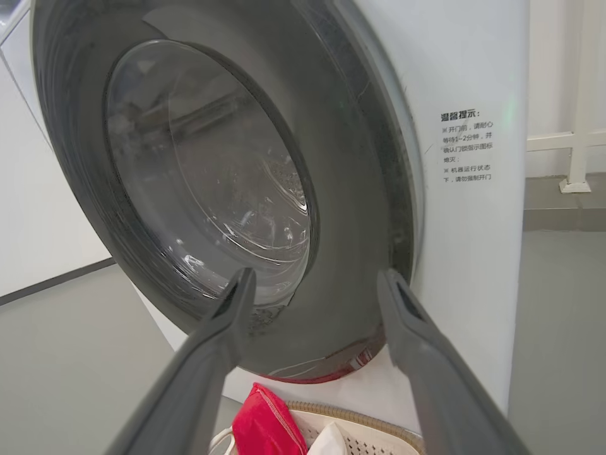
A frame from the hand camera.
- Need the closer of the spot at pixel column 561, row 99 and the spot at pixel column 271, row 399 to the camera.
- The nearer one is the spot at pixel column 271, row 399.
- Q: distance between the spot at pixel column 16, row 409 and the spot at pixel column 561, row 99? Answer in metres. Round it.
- About 1.87 meters.
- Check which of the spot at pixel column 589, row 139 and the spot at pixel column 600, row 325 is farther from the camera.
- The spot at pixel column 589, row 139.
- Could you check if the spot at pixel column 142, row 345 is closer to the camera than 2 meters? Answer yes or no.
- Yes.
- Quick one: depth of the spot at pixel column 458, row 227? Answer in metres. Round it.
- Around 0.24 meters.
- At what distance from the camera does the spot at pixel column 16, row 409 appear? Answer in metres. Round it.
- I'd say 0.84 meters.
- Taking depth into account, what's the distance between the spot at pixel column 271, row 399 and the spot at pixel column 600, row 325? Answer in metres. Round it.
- Close to 0.65 meters.
